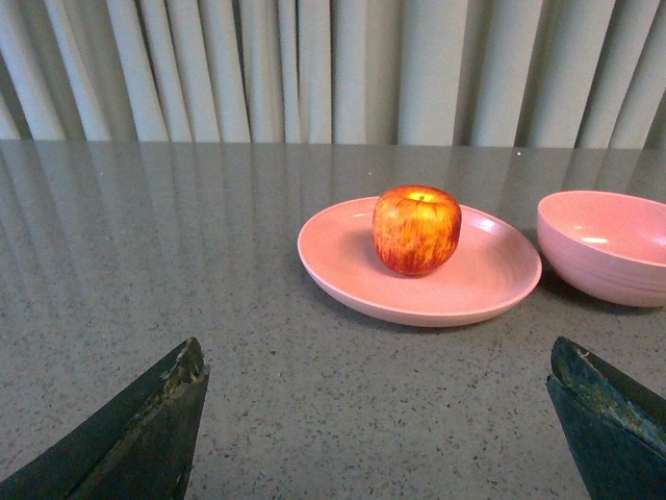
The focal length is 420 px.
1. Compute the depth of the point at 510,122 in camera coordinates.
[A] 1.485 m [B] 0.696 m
[B]
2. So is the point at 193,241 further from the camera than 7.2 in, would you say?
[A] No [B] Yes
[B]
